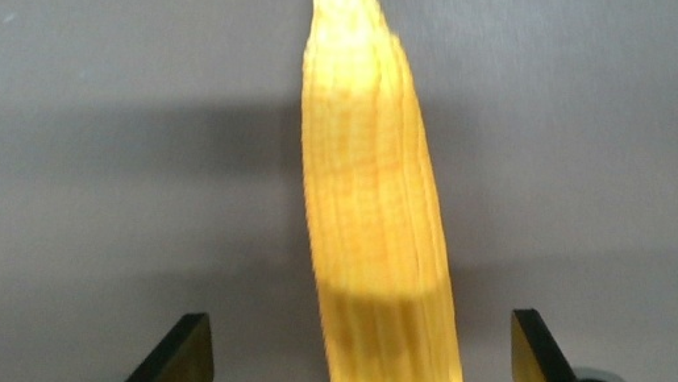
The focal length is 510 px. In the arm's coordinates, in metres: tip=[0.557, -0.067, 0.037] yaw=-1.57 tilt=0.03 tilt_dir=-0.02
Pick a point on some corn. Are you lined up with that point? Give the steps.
Corn: pixel (381, 266)
Going straight down, the gripper lands at: (363, 319)
Gap right in the picture ≈ 0.007 m
Gap up in the picture ≈ 0.017 m
Picture right, in the arm's axes = (cos(yaw), sin(yaw)) = (cos(-1.57), sin(-1.57)) = (0.001, -1.000)
Picture up, in the arm's axes = (-sin(yaw), cos(yaw)) = (1.000, 0.001)
Move = gap right * picture right + gap up * picture up = 0.007 * (0.001, -1.000) + 0.017 * (1.000, 0.001) = (0.017, -0.007) m
Goal = tip + move = (0.557, -0.067) + (0.017, -0.007) = (0.574, -0.074) m
Distance to move = sqrt(0.017^2 + (-0.007)^2) = 0.018 m
Lined up (within 0.02 m)? 0.018 < 0.02, so yes
